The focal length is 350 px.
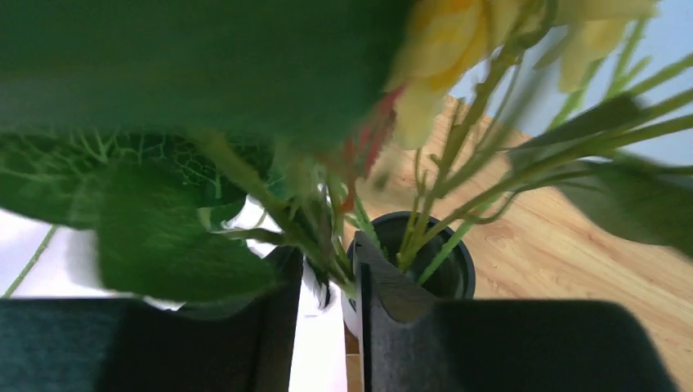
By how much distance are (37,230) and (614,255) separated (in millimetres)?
701

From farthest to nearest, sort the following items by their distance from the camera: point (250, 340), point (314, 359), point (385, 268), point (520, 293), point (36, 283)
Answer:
1. point (36, 283)
2. point (520, 293)
3. point (314, 359)
4. point (385, 268)
5. point (250, 340)

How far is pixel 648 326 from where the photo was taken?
14.10 inches

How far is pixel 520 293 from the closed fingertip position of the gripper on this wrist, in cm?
31.7

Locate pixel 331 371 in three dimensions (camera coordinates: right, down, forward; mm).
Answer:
(-11, 168, 330)

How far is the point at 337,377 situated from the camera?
0.327 m

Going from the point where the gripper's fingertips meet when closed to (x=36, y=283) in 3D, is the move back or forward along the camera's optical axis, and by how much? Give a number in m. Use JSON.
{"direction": "forward", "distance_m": 0.270}

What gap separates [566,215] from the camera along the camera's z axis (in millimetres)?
411

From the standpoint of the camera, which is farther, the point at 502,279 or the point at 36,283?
the point at 36,283

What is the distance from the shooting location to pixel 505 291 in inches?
15.01

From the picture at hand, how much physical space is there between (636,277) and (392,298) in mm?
435

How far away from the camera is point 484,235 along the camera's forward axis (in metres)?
0.408

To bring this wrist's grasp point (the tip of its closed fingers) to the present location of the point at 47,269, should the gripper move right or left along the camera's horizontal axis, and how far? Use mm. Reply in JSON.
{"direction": "left", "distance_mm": 356}

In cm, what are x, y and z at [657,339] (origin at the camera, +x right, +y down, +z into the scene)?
(31.8, 14.8, 35.3)

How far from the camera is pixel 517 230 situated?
1.338 ft

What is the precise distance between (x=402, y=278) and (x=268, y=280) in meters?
0.036

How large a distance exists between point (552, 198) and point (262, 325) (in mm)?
441

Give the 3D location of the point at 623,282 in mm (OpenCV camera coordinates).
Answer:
(304, 97, 377)

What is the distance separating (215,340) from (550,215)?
1.476ft

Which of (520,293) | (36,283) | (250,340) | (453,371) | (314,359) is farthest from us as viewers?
(36,283)

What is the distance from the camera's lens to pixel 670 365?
343 mm

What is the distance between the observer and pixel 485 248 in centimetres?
40.2

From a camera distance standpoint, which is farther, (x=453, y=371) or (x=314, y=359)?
(x=314, y=359)

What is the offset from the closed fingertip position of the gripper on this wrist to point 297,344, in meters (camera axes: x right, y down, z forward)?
(-0.040, 0.134, 0.209)

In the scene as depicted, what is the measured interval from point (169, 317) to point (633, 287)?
1.572 feet

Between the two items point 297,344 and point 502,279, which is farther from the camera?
point 502,279

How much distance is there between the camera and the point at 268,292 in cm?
8.3
